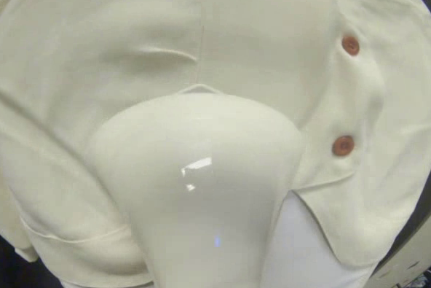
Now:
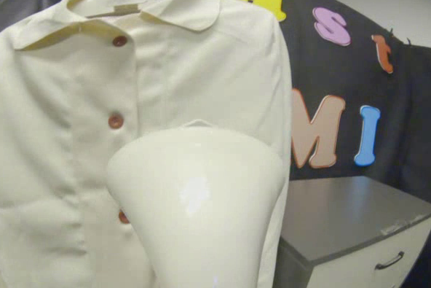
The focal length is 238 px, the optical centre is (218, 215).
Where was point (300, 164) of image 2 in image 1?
hidden
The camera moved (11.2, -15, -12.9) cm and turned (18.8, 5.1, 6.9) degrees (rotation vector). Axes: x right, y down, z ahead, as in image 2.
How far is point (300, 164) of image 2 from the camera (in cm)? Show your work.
Match in image 1: hidden, so can't triangulate
Estimated depth ≈ 73.5 cm
